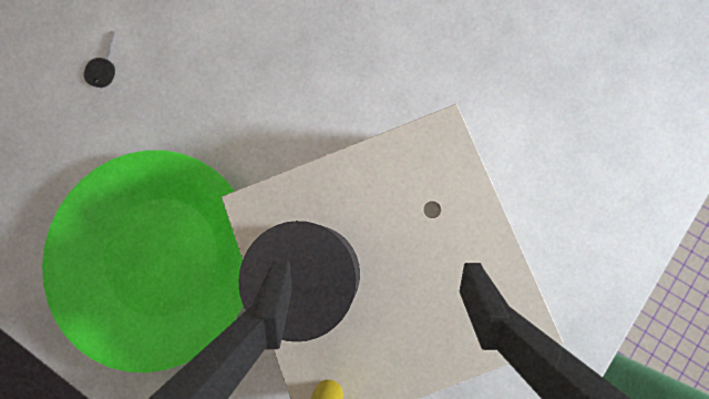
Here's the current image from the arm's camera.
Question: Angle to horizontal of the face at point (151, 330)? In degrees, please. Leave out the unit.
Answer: 27

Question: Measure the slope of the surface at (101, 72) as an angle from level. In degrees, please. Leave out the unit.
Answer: 1

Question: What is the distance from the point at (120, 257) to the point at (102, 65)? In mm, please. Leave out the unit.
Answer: 156

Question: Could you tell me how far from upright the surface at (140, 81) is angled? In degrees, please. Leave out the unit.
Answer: 90

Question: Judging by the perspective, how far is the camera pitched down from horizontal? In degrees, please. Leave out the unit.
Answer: 82

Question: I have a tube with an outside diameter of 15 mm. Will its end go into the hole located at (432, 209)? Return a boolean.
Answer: False

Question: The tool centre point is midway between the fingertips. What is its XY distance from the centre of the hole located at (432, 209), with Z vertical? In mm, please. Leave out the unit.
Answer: 42

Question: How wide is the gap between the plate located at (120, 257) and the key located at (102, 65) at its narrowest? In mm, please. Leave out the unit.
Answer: 72

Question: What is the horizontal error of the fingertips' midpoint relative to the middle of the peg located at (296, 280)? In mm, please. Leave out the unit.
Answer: 36

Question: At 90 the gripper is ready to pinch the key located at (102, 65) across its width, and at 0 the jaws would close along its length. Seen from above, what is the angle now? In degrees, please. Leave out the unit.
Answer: 77

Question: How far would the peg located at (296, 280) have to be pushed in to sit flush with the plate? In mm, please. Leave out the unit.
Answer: 37

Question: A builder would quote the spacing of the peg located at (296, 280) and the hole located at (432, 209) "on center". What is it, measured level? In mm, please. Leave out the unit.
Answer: 74

